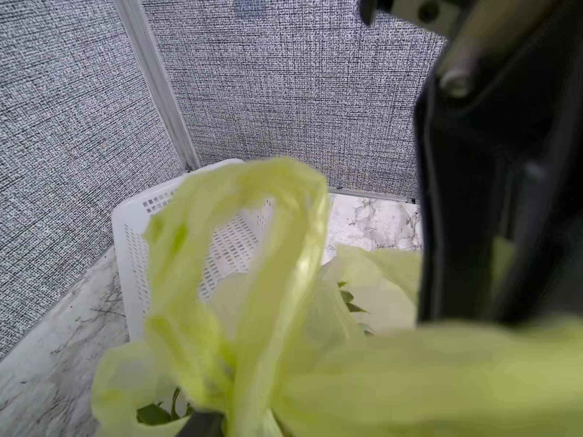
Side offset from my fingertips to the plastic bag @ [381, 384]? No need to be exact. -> right 17 millimeters
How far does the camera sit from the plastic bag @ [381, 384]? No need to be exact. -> about 45 millimeters
